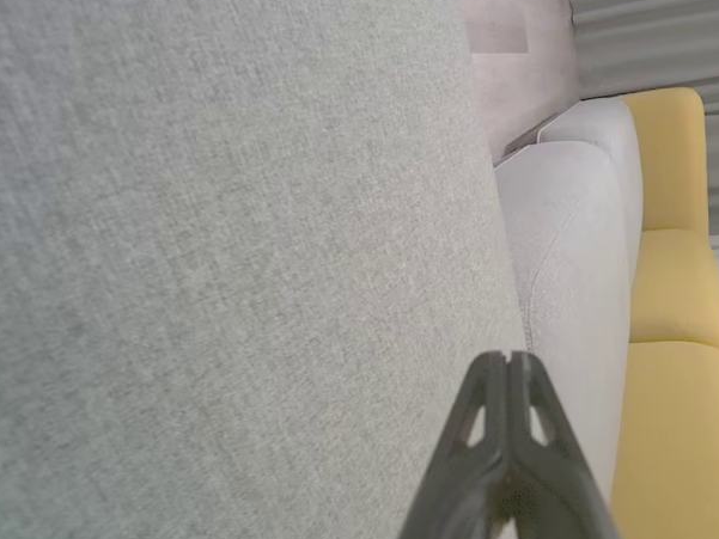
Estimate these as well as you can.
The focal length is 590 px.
Looking through the camera, the spot at column 634, row 98 is about 256 cm away.
Relative to the camera, the spot at column 0, row 263 sits at a depth of 13 cm.
Between the spot at column 543, row 518 and the spot at column 489, row 55, the one that lies farther from the camera is the spot at column 489, row 55.
The estimated distance from the spot at column 0, row 263 to the spot at column 180, row 334 is 4 cm.
